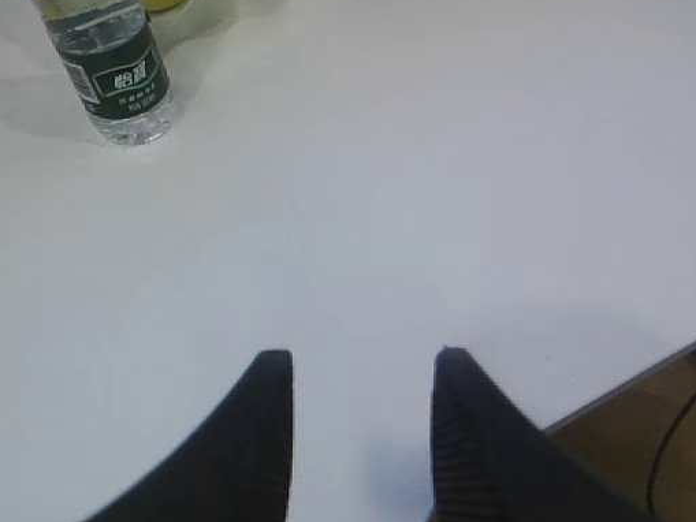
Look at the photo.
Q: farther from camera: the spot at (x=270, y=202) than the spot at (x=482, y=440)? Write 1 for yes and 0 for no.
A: 1
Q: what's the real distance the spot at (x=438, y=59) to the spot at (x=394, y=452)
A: The spot at (x=438, y=59) and the spot at (x=394, y=452) are 30.1 cm apart.
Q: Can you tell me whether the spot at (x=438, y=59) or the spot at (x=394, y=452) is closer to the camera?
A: Of the spot at (x=438, y=59) and the spot at (x=394, y=452), the lower depth value goes to the spot at (x=394, y=452).
